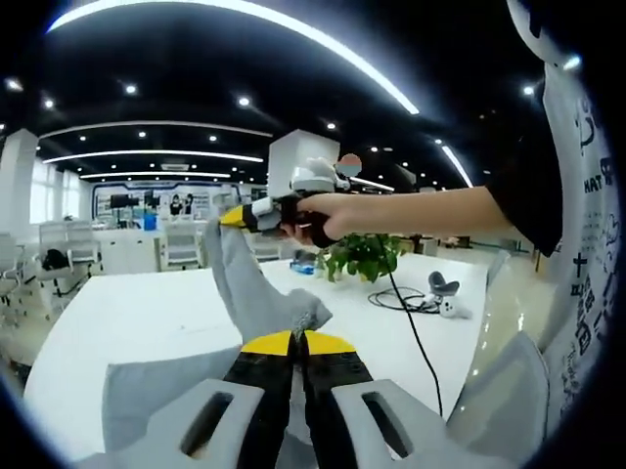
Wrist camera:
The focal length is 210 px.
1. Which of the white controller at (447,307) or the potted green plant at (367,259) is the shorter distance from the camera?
white controller
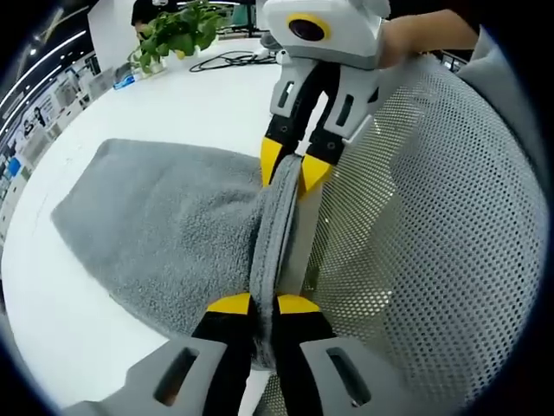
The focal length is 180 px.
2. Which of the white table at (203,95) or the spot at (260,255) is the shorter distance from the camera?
spot at (260,255)
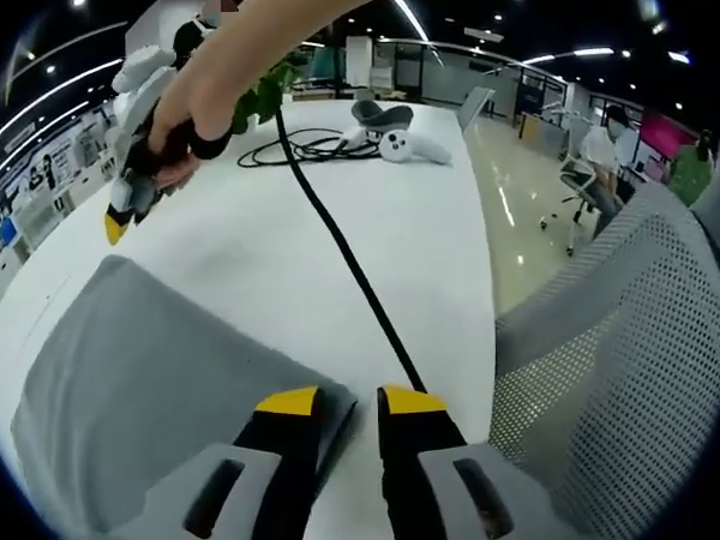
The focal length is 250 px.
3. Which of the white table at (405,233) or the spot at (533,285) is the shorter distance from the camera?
white table at (405,233)
